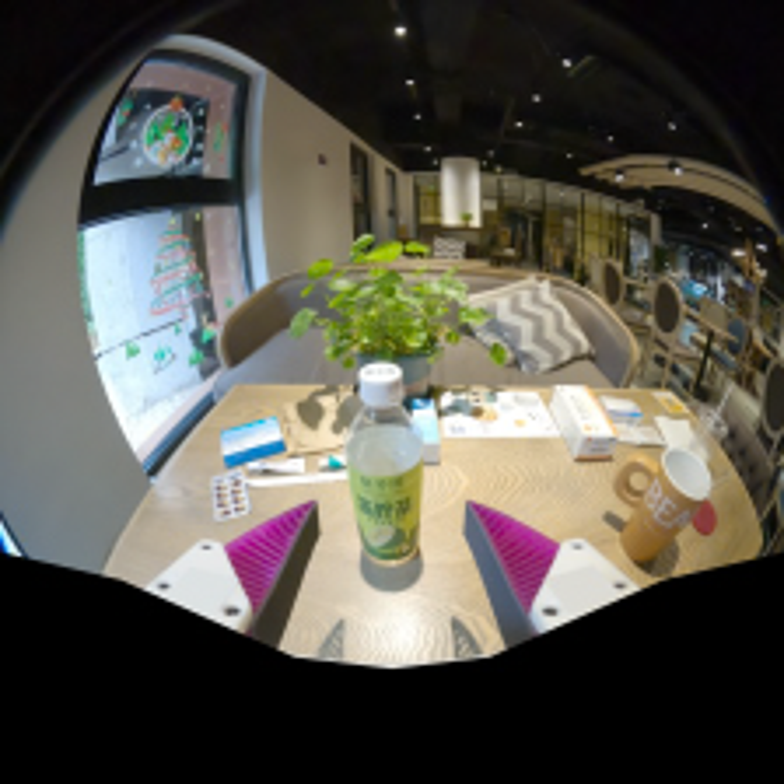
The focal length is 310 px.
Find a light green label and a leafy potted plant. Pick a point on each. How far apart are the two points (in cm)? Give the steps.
Light green label: at (386, 509), depth ≈ 23.5 cm
Leafy potted plant: at (376, 313), depth ≈ 45.2 cm
Offset in the image plane ≈ 21.4 cm
Depth offset = 45.2 - 23.5 = 21.7 cm
Straight-line distance = √(offset in the image plane² + depth offset²) = √(21.4² + 21.7²) = 30.5 cm
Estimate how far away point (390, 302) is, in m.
0.451
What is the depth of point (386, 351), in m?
0.460
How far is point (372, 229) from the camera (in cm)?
404.5
